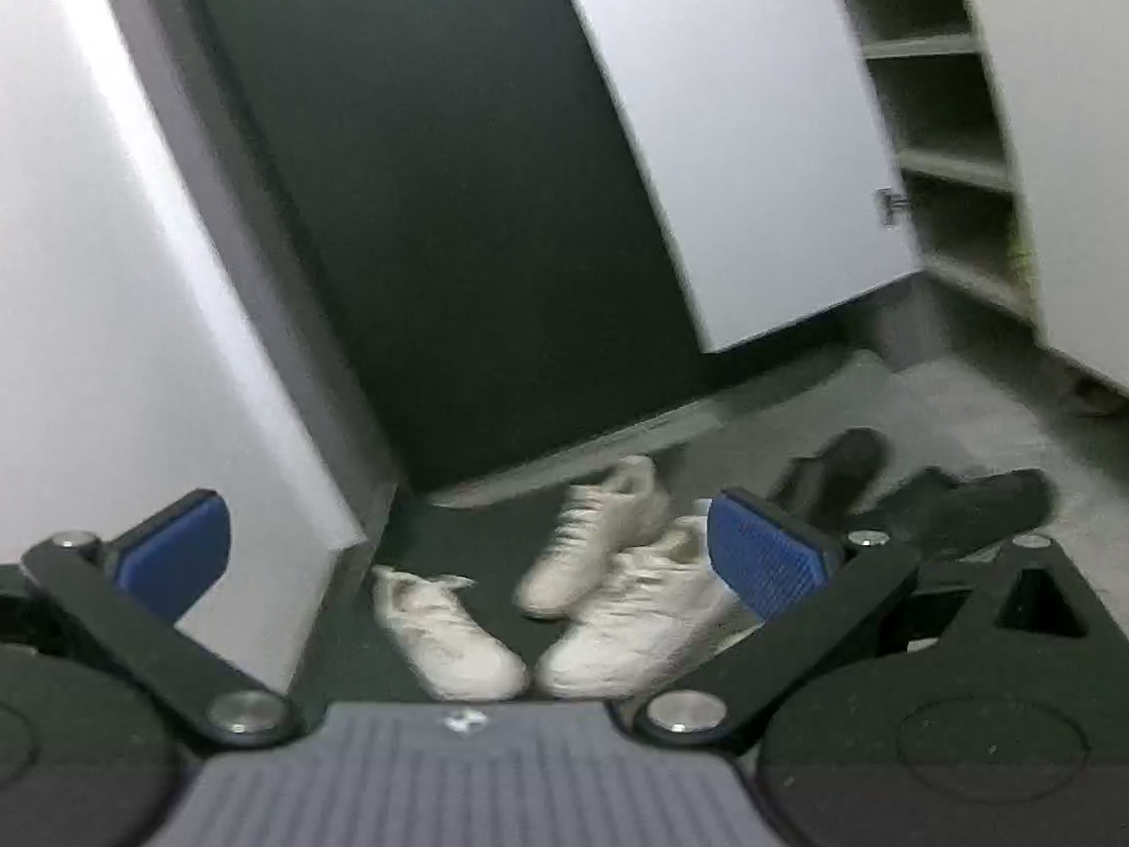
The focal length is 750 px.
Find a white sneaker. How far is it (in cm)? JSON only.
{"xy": [616, 513], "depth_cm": 101.6}
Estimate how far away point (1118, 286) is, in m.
0.54
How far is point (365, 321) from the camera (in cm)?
137.5
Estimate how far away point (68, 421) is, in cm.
76.2
